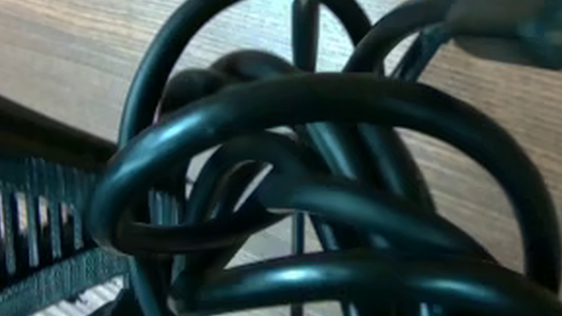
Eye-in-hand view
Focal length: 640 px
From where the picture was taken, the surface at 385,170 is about 3.7 inches away.
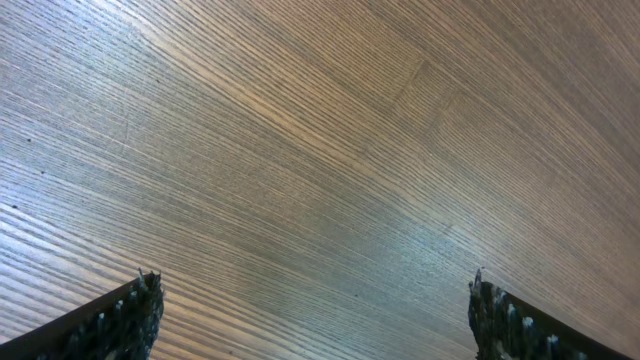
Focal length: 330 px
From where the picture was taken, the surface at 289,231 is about 9.4 inches away.
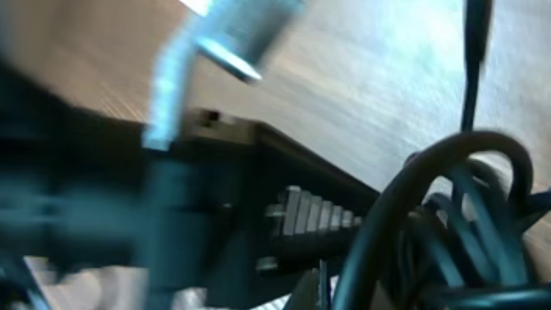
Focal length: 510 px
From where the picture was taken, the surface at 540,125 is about 11.4 inches away.
